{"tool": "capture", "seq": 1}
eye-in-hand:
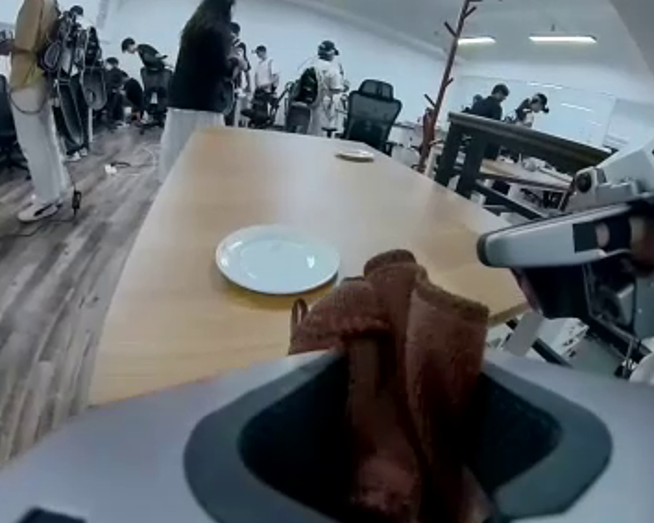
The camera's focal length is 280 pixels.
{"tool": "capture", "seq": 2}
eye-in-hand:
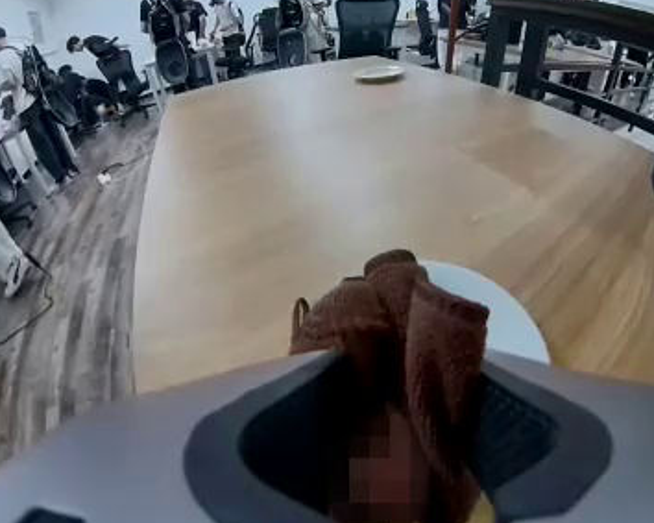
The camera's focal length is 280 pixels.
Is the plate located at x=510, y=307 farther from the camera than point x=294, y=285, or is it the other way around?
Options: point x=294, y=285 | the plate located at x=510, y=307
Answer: point x=294, y=285
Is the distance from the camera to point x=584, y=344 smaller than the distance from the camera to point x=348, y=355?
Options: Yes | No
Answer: No
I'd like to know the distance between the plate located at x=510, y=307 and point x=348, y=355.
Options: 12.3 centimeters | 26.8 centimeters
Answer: 12.3 centimeters
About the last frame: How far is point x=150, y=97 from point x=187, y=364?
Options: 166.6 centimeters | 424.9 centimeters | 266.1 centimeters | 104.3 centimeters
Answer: 424.9 centimeters
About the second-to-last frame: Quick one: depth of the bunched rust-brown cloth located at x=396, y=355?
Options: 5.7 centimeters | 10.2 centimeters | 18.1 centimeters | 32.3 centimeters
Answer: 10.2 centimeters
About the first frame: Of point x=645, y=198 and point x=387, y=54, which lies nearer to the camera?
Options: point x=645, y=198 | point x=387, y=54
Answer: point x=645, y=198
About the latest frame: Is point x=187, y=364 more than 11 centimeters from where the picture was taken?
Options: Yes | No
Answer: Yes
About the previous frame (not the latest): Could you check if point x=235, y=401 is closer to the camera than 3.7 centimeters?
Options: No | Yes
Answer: No
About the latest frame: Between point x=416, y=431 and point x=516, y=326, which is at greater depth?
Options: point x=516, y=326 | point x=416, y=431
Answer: point x=516, y=326
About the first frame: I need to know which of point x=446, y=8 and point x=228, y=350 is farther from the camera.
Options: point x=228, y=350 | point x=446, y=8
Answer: point x=446, y=8
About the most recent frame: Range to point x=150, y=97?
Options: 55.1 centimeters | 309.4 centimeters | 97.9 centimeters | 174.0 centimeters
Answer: 309.4 centimeters
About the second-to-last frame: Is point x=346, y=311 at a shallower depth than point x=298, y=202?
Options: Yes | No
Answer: Yes
